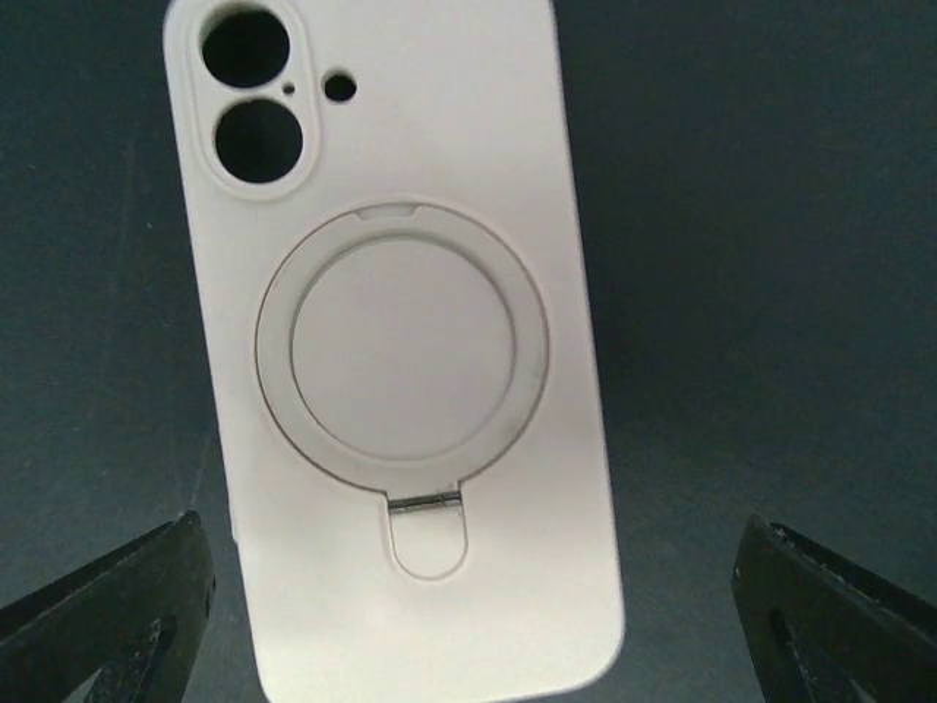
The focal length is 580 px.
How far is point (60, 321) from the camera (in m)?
0.120
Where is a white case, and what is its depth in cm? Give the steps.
Pixel: (396, 306)
Opposite edges: (211, 365), (589, 320)
Size in pixels = √((589 − 211)² + (365 − 320)²) = 381 px
Real size ≈ 7.7 cm
Depth = focal length × real size / size in pixels = 580 × 7.7 / 381 = 11.7 cm
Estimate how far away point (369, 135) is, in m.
0.114
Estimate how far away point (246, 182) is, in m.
0.112
